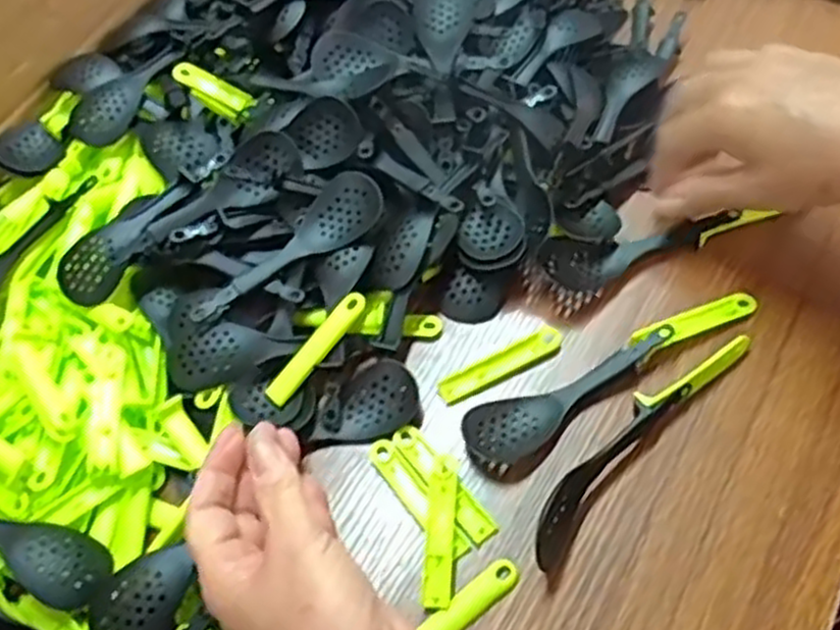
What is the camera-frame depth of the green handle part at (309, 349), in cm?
44.1
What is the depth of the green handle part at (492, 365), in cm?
45.1
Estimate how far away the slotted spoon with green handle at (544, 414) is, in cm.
43.8
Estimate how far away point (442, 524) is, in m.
0.395
